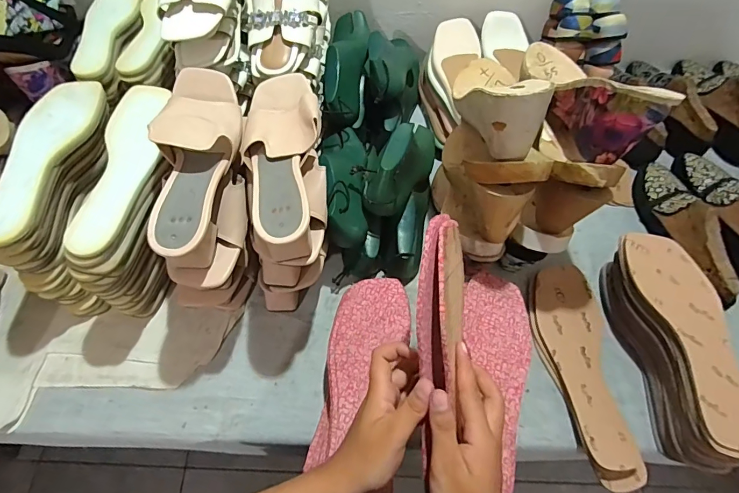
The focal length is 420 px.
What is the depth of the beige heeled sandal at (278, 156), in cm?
49.2
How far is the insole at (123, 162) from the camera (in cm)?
50.0
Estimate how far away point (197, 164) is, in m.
0.42
